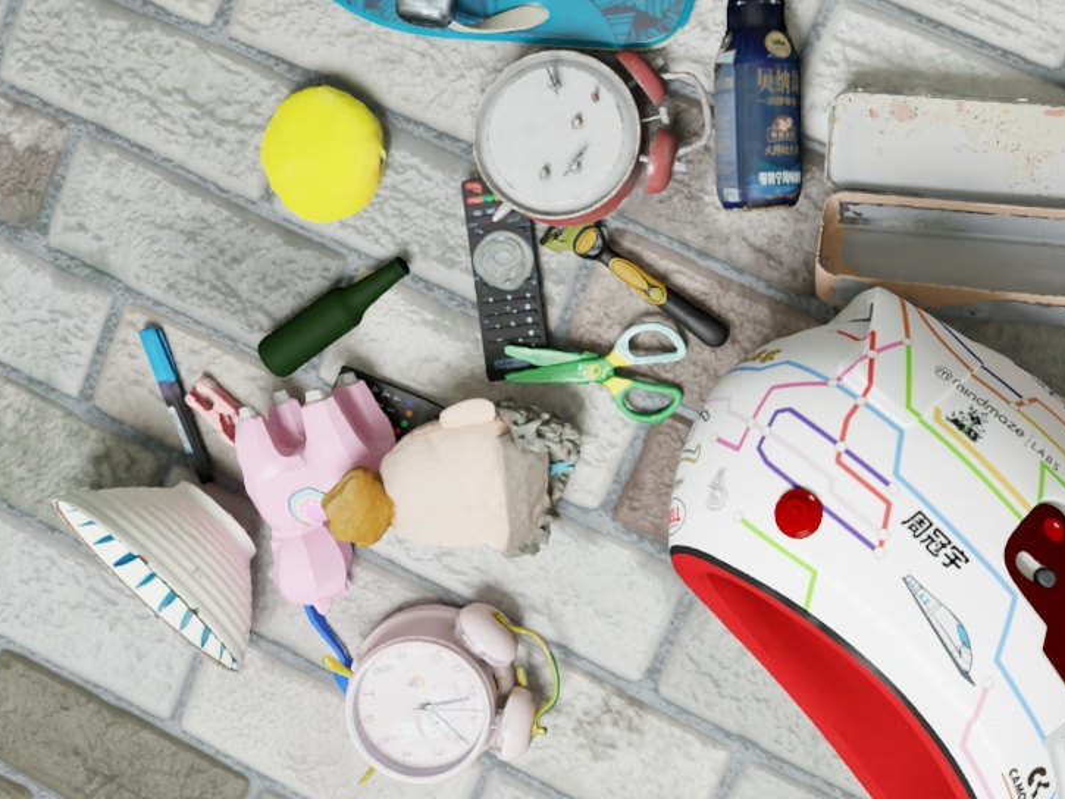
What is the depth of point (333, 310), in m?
0.933
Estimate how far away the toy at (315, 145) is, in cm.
93.6
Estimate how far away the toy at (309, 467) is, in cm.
94.3
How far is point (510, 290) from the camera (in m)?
0.919
